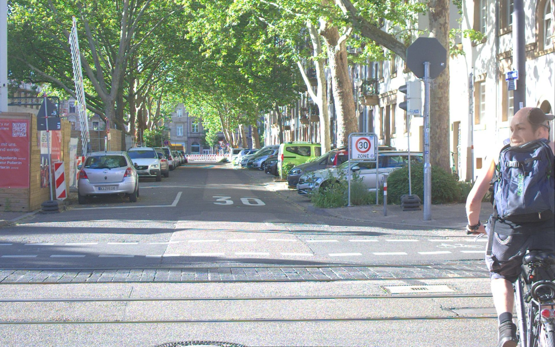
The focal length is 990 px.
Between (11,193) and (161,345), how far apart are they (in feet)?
59.7

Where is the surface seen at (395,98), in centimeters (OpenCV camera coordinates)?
(668, -394, 5527)

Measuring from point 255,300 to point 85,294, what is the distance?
189cm

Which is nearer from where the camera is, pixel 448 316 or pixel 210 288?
pixel 448 316

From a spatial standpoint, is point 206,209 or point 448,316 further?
point 206,209

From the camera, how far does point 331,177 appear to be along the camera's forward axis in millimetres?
29138

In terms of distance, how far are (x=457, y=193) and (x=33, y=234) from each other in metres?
10.9

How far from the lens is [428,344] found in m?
7.82

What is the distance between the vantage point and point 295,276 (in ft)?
41.4

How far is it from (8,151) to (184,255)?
455 inches

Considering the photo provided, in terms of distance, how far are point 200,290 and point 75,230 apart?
8.97 m

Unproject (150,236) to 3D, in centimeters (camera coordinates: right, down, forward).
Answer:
(-227, 120, 1793)

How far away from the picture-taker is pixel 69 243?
54.8 ft

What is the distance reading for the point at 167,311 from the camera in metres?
9.60

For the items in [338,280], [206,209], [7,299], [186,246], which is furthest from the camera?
[206,209]

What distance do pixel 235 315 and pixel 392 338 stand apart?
6.27 feet

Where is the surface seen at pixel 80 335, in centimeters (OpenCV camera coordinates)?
(-163, 137, 826)

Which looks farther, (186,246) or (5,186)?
(5,186)

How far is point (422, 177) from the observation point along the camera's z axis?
2498cm

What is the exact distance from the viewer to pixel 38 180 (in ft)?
82.6

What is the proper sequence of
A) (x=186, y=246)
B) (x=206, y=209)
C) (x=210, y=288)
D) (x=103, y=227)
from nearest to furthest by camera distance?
1. (x=210, y=288)
2. (x=186, y=246)
3. (x=103, y=227)
4. (x=206, y=209)

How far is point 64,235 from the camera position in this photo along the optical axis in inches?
719

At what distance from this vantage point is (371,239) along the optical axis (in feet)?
57.9
